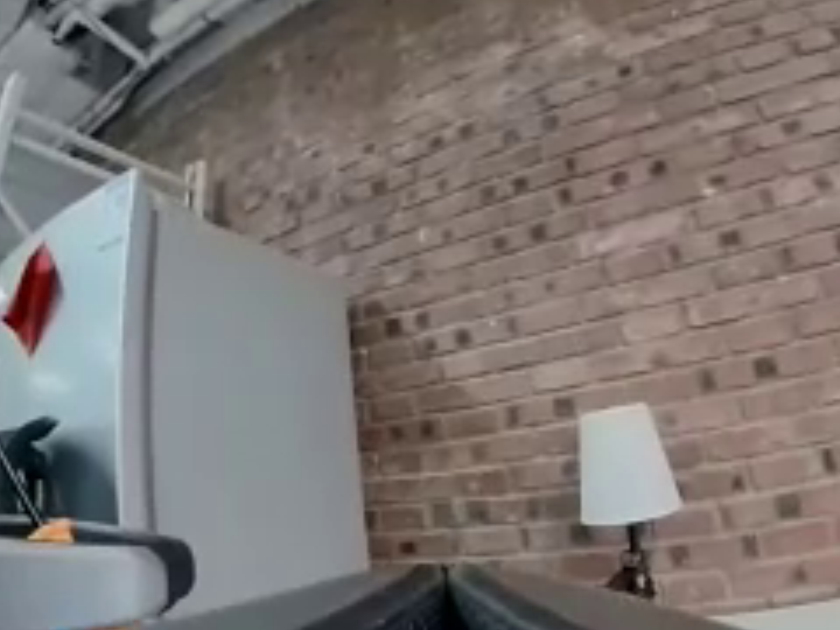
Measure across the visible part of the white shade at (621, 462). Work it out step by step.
True size ≈ 17.8 cm
Endpoints: (612, 411), (634, 524)
Size in pixels = √((634 − 612)² + (524 − 411)²) = 115 px
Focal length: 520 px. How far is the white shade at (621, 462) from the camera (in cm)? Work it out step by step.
Depth = focal length × true size ÷ size in pixels = 520 × 17.8 ÷ 115 = 80.5 cm
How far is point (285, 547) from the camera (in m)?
0.836
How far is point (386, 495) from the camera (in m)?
1.121
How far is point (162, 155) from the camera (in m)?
1.846
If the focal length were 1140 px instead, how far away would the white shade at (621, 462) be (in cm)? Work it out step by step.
Depth = focal length × true size ÷ size in pixels = 1140 × 17.8 ÷ 115 = 176.5 cm
